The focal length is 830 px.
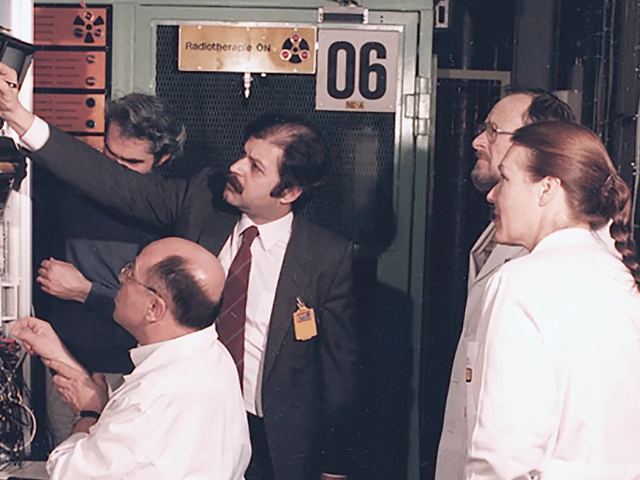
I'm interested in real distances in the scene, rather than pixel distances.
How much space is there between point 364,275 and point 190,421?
116 cm

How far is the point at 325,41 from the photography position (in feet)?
8.50

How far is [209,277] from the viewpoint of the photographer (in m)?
1.75

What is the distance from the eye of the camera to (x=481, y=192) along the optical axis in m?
3.55

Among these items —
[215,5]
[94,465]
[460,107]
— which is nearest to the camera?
[94,465]

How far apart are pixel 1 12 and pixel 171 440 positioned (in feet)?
4.19

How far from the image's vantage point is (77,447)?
160 centimetres

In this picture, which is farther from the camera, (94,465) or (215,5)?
(215,5)

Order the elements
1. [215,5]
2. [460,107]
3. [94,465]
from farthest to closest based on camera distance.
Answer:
[460,107] → [215,5] → [94,465]

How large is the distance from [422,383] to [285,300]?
23.1 inches

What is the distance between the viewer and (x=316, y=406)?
2560mm

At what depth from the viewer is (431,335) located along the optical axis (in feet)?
11.9

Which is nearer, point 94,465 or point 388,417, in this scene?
point 94,465

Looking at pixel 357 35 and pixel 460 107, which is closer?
pixel 357 35

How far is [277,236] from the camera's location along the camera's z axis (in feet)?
8.62

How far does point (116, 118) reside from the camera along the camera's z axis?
2610mm

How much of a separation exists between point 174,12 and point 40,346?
1186 millimetres

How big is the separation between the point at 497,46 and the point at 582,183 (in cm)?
223

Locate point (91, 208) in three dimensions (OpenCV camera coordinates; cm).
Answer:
(-72, -10, 260)

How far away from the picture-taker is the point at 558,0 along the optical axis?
3.66m

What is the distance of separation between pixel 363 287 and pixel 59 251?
98cm

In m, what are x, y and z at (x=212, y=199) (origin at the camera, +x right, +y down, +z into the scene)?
(-0.34, -0.13, 2.64)

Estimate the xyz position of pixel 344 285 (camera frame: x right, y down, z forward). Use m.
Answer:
(0.08, 0.14, 2.59)
